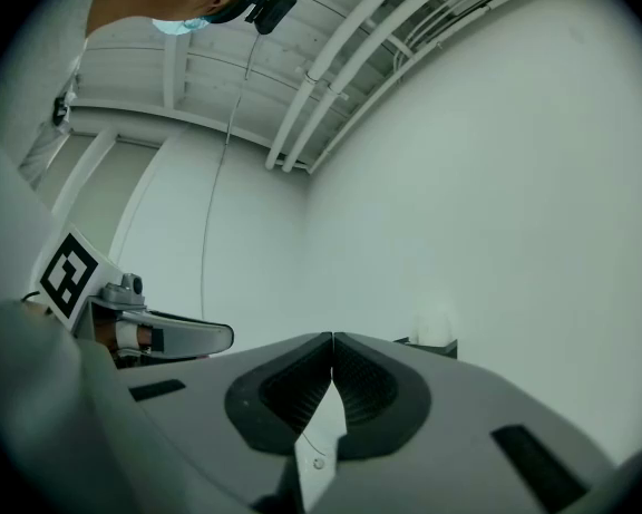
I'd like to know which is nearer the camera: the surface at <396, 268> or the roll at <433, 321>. The roll at <433, 321>
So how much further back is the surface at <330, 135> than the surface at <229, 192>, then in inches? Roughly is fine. Approx. 11 inches
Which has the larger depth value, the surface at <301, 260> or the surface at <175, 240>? The surface at <301, 260>
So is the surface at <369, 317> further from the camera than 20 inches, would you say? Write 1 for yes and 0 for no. 1
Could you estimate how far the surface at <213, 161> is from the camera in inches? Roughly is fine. Approx. 50 inches
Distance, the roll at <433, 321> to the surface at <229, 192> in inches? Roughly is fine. Approx. 63 inches
